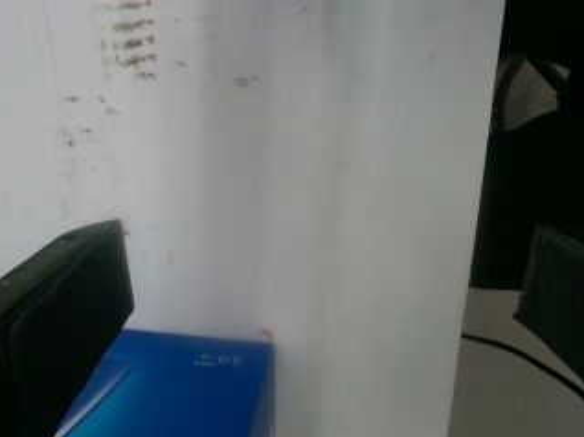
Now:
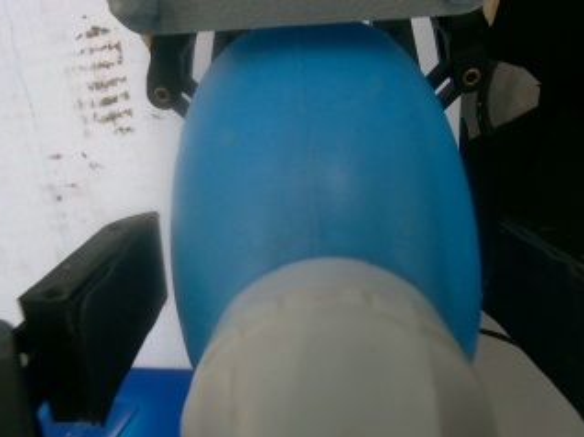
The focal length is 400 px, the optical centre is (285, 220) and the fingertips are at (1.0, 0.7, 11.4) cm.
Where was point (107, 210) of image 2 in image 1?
[120, 159]
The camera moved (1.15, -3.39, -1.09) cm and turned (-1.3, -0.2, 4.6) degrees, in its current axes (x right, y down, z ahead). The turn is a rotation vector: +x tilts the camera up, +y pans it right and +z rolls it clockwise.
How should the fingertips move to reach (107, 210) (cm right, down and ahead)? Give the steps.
In image 1: (120, 159)
Lens distortion: small
With the camera's turn undone = (120, 159) rotated by (1.3, 0.2, -4.6) degrees = (116, 163)
Disparity in y = 163 - 210 = -47 px
Pixels from centre = 163 - 220 = -57 px
Depth = (focal length · move down - pixels from centre · move ahead) / disparity = (400 · (-3.39) - (-57) · (-1.09)) / (-47) = (-1356 - 62.13) / (-47) = -1418.13 / (-47) = 30.2 cm
Right of the camera = (x - centre x) · depth / focal length = (107 - 285) · 30.2 / 400 = -13.4 cm
Down from the camera = (y - centre y) · depth / focal length = (210 - 220) · 30.2 / 400 = -0.8 cm
Offset = (right, down, depth) - fingertips = (-13.4, -0.8, 30.2) - (1.0, 0.7, 11.4) = (-14.4, -1.5, 18.8) cm
Between the fingers? no
